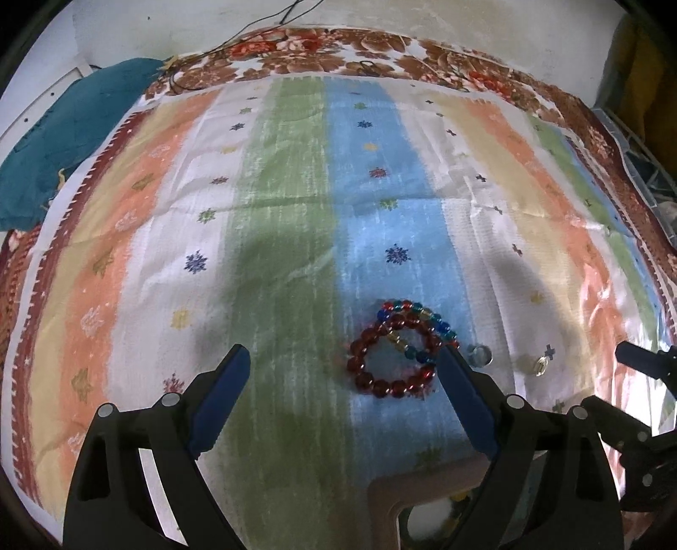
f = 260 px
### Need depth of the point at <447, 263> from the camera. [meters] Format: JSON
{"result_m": 0.230}

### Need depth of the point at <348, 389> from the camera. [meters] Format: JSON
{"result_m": 0.176}

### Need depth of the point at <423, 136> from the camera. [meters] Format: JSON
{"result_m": 0.332}

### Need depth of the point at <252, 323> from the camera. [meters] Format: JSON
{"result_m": 0.193}

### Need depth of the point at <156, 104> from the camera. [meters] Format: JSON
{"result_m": 0.396}

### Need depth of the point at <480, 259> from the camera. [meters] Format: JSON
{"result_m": 0.234}

